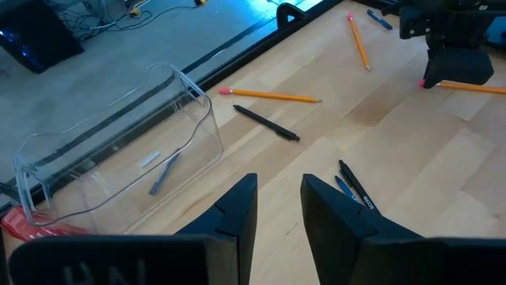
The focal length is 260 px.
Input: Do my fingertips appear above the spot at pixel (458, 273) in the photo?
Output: Yes
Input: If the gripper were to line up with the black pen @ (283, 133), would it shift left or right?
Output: Right
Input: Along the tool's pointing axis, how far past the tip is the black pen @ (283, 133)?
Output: 30.9cm
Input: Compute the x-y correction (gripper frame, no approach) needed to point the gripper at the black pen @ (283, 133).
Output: Right 3.5cm, then down 7.1cm
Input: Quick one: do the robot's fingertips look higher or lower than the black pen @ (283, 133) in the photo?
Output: Lower
